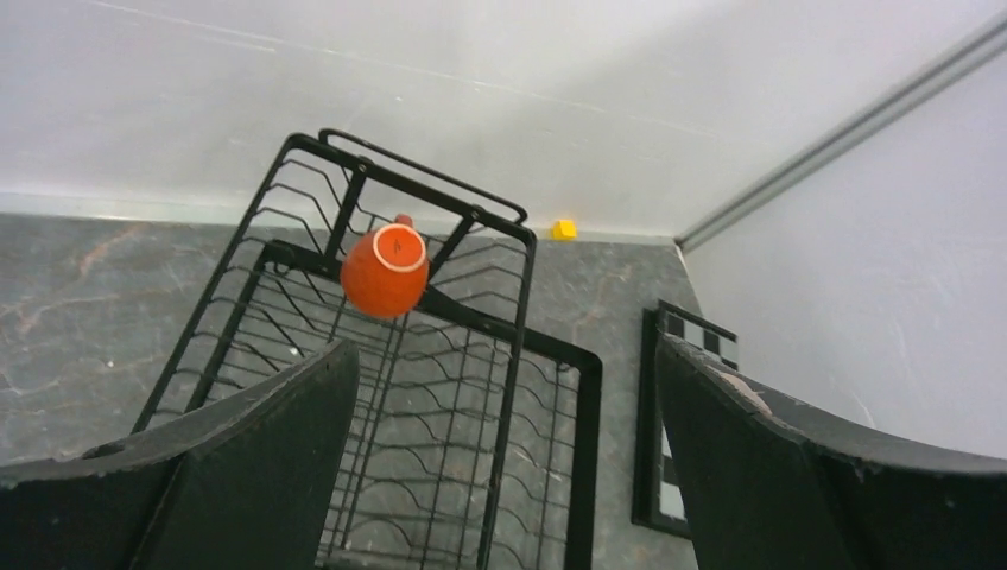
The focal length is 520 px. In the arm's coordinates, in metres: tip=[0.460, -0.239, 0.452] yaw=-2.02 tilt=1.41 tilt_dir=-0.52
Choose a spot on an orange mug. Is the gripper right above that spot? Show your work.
Orange mug: at (386, 266)
Where the gripper would land: (317, 506)
Offset right in the picture ≈ -0.006 m, ignoring height (the point only appears right of the landing spot because of the viewpoint)
Offset up in the picture ≈ 0.130 m
Picture right, in the arm's axes = (cos(yaw), sin(yaw)) = (cos(-2.02), sin(-2.02)) = (-0.434, -0.901)
Picture up, in the arm's axes = (-sin(yaw), cos(yaw)) = (0.901, -0.434)
Move = offset right × picture right + offset up × picture up = -0.006 × (-0.434, -0.901) + 0.130 × (0.901, -0.434) = (0.120, -0.051) m
Goal = tip + move = (0.460, -0.239) + (0.120, -0.051) = (0.580, -0.290) m
Length of the move = √(0.120² + (-0.051)²) = 0.130 m
Lined up (within 0.02 m)? 0.130 ≥ 0.02, so no
